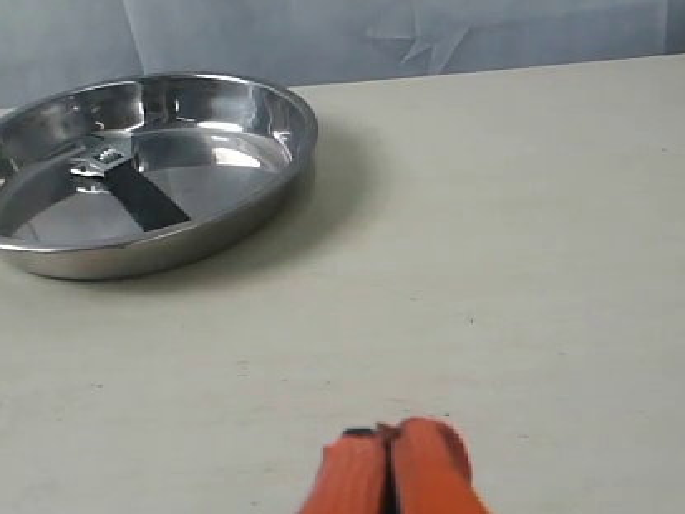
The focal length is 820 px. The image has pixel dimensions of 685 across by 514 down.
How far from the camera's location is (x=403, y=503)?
93 mm

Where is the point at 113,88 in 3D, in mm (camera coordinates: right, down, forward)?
(-165, -122, 610)

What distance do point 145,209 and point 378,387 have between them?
0.219m

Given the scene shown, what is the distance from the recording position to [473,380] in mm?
372

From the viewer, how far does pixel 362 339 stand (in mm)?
405

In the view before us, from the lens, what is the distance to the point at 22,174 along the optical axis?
0.567 m

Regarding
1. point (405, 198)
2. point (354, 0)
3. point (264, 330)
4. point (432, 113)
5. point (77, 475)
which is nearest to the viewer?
point (77, 475)

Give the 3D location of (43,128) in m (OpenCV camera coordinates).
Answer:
(-0.207, -0.089, 0.588)

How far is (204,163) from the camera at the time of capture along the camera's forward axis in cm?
57.4

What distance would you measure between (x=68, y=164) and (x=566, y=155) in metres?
0.339

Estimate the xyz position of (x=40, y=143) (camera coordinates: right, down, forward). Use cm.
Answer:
(-20.8, -7.8, 58.5)

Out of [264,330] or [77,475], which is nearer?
[77,475]

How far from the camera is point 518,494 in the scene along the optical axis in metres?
0.318

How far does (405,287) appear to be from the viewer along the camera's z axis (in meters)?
0.435

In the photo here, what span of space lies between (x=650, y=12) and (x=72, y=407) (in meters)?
0.590

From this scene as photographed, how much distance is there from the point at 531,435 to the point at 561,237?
0.151 metres

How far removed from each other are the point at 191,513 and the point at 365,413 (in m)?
0.084

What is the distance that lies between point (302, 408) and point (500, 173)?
230mm

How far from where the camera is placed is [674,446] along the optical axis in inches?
12.90

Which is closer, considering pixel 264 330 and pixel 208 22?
pixel 264 330

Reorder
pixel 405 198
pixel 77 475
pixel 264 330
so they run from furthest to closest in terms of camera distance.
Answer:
pixel 405 198 → pixel 264 330 → pixel 77 475

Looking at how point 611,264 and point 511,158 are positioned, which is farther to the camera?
point 511,158

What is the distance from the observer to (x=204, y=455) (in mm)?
355
